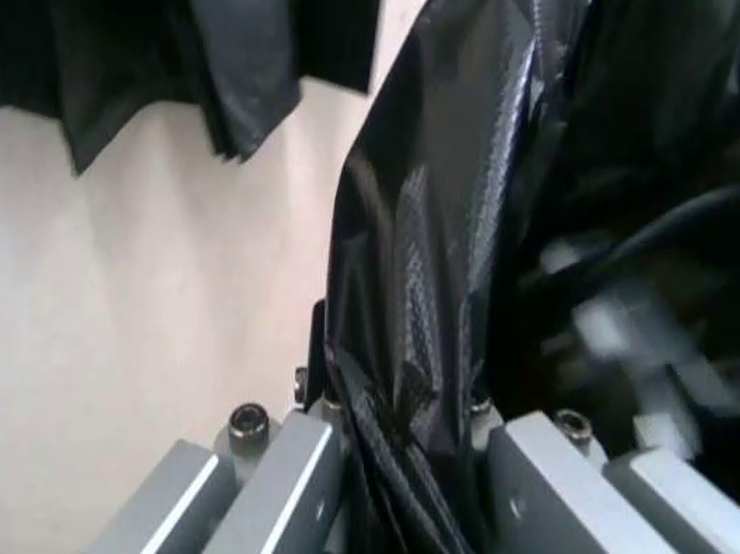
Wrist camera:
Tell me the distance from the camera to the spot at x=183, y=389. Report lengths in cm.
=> Somewhere near 43.3 centimetres.
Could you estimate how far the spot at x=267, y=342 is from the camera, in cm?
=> About 47.2 centimetres from the camera.
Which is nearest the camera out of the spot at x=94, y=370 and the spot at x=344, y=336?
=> The closer one is the spot at x=344, y=336.
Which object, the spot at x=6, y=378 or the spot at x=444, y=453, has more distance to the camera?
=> The spot at x=6, y=378 sits farther back.
